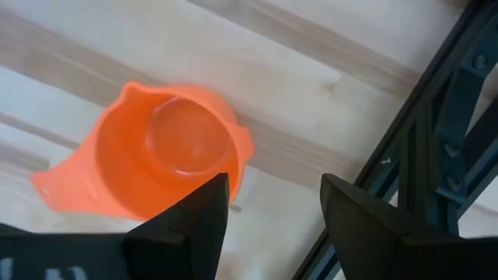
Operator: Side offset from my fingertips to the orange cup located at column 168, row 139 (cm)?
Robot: left 6.9
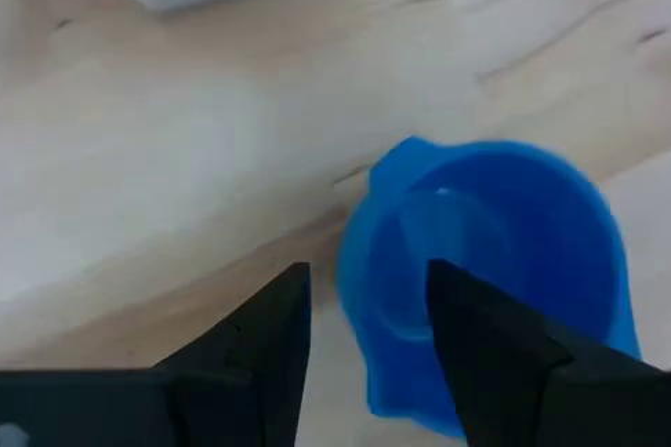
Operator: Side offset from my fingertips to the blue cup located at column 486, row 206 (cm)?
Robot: right 4.1
